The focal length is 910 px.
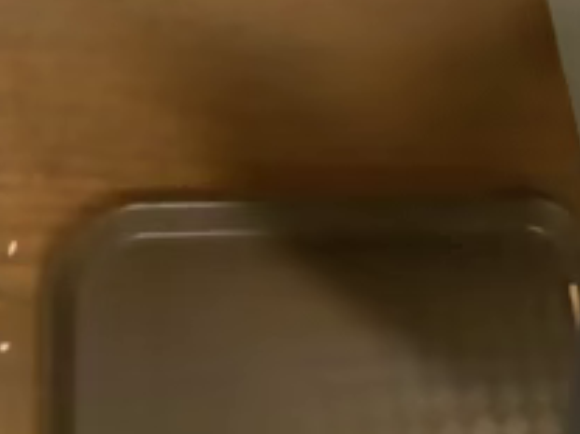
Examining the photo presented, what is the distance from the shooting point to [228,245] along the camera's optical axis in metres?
0.476

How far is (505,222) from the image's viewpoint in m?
0.504

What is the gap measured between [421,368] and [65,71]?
24.6 cm

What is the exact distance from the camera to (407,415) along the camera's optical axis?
1.493 ft

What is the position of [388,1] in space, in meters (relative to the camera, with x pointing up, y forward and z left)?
(0.133, 0.555, -0.062)

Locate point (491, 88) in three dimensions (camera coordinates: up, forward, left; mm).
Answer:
(79, 543, -124)

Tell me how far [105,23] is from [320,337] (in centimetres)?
21.2

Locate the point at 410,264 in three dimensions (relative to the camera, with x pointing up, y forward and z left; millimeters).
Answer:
(-25, 487, -66)

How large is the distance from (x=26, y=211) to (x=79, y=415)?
10.6cm

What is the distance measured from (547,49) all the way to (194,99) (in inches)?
8.88

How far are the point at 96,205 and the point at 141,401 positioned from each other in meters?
0.103

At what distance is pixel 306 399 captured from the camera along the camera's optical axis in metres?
0.452

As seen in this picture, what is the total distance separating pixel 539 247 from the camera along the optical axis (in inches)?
19.77

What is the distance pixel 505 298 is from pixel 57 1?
29.6 cm

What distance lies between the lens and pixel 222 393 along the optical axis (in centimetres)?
44.6

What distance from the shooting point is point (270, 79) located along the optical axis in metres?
0.521

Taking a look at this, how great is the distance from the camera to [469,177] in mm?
516

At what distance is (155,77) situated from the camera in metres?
0.509
